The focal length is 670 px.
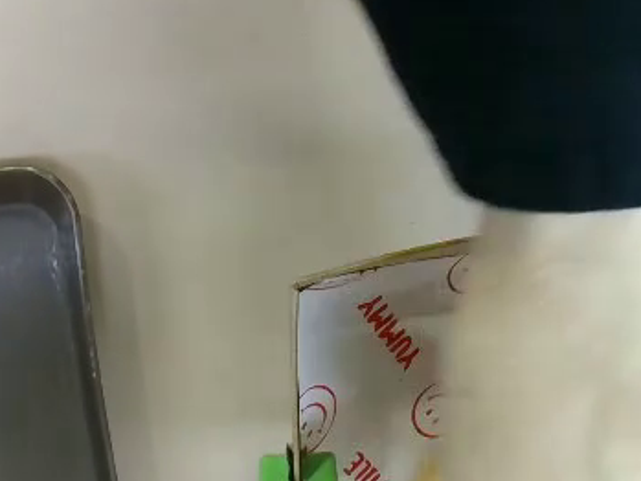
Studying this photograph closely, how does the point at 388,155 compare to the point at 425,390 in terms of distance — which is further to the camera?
the point at 388,155

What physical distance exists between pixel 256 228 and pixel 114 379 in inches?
4.50

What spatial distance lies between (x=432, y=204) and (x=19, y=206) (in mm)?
221

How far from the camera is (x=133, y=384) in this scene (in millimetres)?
350

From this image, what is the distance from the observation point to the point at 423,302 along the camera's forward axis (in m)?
0.15

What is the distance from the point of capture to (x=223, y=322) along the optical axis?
35.1 centimetres

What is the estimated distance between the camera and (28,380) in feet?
1.11

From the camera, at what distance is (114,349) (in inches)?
13.65

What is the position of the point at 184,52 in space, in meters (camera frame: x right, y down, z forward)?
(-0.070, -0.099, 0.332)

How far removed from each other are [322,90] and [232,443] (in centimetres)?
20.0

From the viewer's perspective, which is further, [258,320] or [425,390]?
[258,320]

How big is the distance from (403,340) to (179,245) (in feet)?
0.70

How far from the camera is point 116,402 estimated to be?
35.0 centimetres

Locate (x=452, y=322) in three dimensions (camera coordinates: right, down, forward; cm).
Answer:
(3.1, 1.9, 15.2)

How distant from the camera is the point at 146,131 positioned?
335mm

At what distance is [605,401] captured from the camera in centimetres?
13.7

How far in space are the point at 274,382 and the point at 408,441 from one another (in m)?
0.21

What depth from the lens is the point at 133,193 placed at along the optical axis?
0.34 m

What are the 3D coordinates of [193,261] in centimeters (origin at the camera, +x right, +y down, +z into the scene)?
(-6.7, 1.1, 34.6)

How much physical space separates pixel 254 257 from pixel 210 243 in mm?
24

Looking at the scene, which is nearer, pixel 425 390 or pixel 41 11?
pixel 425 390
